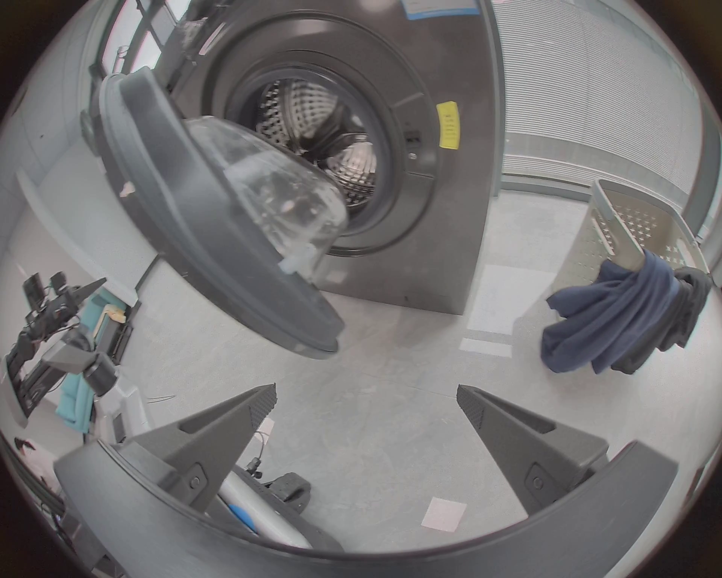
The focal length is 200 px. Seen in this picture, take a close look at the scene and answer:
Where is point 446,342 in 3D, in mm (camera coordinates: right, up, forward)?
(236, -149, 506)

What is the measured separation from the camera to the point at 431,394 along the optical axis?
44.4 cm

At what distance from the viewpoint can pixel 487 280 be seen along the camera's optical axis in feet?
1.849

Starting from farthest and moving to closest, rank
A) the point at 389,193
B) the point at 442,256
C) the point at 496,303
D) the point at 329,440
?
1. the point at 496,303
2. the point at 329,440
3. the point at 442,256
4. the point at 389,193

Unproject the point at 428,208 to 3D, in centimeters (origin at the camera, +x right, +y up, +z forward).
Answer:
(10.4, 12.4, 28.1)

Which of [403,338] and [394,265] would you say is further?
[403,338]

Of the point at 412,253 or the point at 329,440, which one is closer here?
the point at 412,253

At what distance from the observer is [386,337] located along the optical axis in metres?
0.574

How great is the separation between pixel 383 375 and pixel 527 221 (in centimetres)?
82.1

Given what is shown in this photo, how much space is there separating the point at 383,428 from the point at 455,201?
0.520 m

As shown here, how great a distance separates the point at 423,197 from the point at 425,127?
0.103 m

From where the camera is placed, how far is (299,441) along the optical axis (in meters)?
0.465

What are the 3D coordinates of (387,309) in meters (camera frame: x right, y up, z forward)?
(0.084, -0.067, 0.625)

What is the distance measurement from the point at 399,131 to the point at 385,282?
0.360 meters

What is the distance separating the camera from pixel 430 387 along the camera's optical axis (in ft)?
1.491

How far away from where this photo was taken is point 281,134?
47.8cm

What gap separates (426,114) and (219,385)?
3.343 feet

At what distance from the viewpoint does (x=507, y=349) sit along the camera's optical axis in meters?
0.435

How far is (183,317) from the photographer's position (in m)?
1.051

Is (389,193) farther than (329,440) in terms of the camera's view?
No

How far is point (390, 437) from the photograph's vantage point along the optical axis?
0.414 m

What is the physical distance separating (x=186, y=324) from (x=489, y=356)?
5.136ft

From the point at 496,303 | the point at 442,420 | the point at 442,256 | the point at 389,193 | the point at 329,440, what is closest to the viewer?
the point at 389,193
